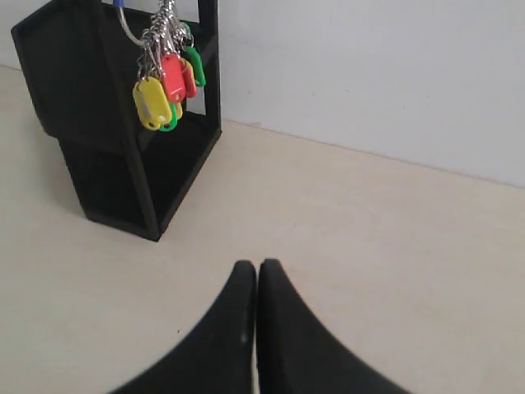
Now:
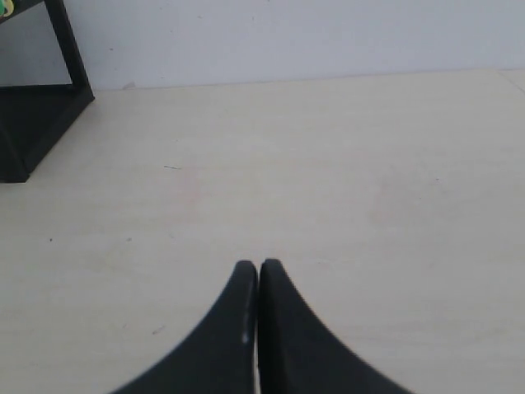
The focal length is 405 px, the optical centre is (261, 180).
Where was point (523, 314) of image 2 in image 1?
out of view
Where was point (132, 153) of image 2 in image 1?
[252, 231]
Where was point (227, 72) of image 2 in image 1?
[356, 139]
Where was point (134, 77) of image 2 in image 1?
[263, 119]
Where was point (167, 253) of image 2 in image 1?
hidden
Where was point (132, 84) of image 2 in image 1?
[259, 123]
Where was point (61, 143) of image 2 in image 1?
[190, 195]
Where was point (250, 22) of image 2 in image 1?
[397, 106]
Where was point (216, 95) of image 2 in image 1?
[338, 162]
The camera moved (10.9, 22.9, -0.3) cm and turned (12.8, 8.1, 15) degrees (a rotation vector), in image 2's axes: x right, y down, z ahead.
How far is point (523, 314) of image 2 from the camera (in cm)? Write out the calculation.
In image 1: out of view, so can't triangulate
Depth by eye ≈ 29.5 cm
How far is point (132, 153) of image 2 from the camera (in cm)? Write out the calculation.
In image 1: (252, 231)
Lens distortion: small
Without the rotation = (252, 231) rotated by (-12.8, -8.1, -15) degrees = (219, 336)
Disparity in y = 336 - 153 = 183 px
Pixels from centre = 336 - 180 = 156 px
Depth = (focal length × move down - pixels from centre × move ahead) / disparity = (405 × 22.9 - 156 × (-0.3)) / 183 = (9274.5 - (-46.8)) / 183 = 9321.3 / 183 = 50.9 cm
